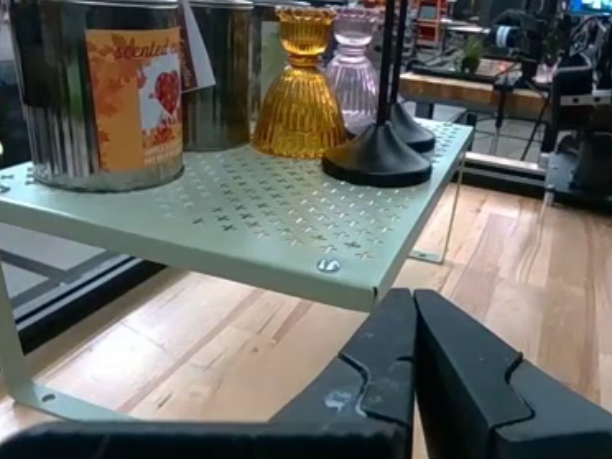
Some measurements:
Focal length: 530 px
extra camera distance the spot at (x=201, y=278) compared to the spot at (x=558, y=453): 422 mm.
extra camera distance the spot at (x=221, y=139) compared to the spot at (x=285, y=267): 143 mm.
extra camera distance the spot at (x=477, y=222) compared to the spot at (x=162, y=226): 355 mm.
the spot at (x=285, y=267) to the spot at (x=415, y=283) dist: 280 mm.
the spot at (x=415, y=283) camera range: 466 mm.
